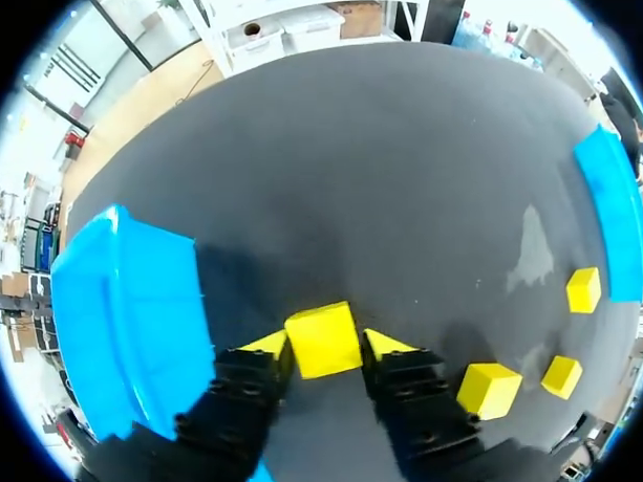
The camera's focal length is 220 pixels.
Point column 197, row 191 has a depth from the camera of 14.6 cm.
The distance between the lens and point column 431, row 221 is 12.5 cm.
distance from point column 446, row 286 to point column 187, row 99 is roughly 30.2 cm
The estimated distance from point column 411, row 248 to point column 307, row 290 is 6.6 cm.
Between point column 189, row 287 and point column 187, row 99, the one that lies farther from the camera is point column 187, row 99.
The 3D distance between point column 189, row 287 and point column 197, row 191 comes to 7.4 cm.
